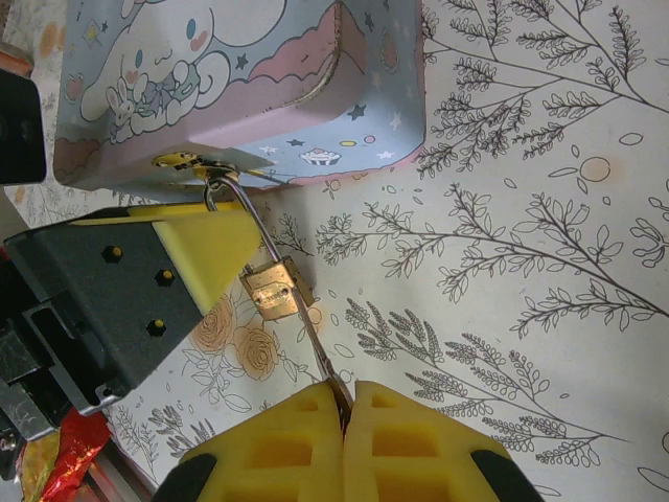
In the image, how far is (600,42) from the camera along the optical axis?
0.144m

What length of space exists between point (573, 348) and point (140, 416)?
0.841 ft

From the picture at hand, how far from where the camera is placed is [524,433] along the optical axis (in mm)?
144

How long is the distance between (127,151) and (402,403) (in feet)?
0.498

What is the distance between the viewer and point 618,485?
12.8 cm

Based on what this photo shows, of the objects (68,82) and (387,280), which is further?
(68,82)

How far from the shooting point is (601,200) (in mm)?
139

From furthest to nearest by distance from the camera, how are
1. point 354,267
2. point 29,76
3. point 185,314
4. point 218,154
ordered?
point 29,76, point 354,267, point 218,154, point 185,314

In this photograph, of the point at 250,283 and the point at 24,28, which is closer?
the point at 250,283

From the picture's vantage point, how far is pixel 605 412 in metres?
0.131

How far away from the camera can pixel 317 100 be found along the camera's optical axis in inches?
4.73

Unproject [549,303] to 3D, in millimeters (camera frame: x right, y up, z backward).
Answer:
(75, -19, -144)

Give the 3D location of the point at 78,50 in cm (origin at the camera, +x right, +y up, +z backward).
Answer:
(-13.1, 10.1, -20.4)

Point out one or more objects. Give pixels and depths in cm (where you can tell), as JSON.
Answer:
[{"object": "thin silvery key", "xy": [319, 350]}, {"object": "pale blue cartoon tin", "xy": [240, 84], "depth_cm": 13.4}, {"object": "small brass padlock", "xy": [274, 290], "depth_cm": 19.0}]

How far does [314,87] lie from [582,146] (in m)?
0.098

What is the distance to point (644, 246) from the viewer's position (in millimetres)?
131

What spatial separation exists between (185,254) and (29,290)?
0.056 meters

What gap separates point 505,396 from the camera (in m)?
0.148
